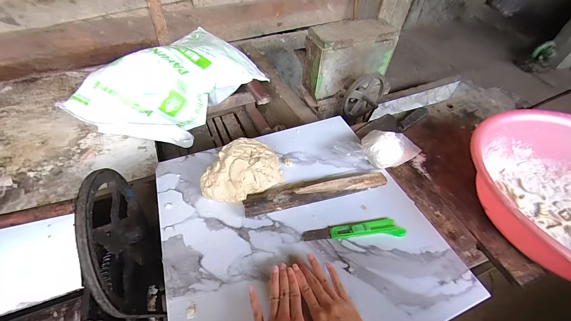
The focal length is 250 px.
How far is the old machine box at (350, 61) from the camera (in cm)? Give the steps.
Opposite edges: (305, 42), (397, 42)
Real size parallel to the image plane ~ 38.1 cm
Apparent size = 397 - 305 = 92 px
Depth = focal length * real size / apparent size = 250 * 38.1 / 92 = 103.5 cm
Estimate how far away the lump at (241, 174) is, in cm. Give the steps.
Opposite edges: (200, 178), (283, 178)
Real size parallel to the image plane ~ 17.6 cm
Apparent size = 283 - 200 = 83 px
Depth = focal length * real size / apparent size = 250 * 17.6 / 83 = 53.0 cm
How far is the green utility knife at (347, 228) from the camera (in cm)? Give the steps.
Opposite edges: (301, 234), (406, 230)
Real size parallel to the image plane ~ 19.9 cm
Apparent size = sqrt((406 - 301)**2 + (234 - 230)**2) = 105 px
Depth = focal length * real size / apparent size = 250 * 19.9 / 105 = 47.4 cm
